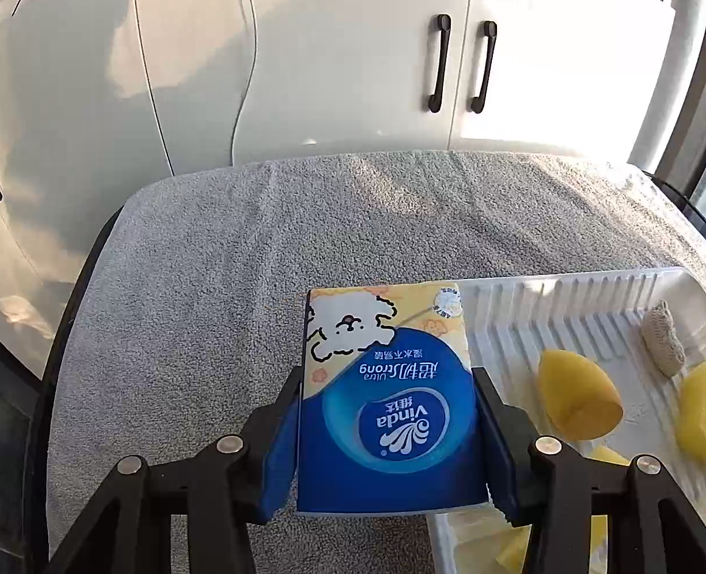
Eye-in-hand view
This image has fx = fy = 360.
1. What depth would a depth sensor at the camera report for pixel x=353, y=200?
306 mm
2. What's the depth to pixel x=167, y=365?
201 mm
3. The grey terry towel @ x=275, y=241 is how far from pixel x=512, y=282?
175 mm
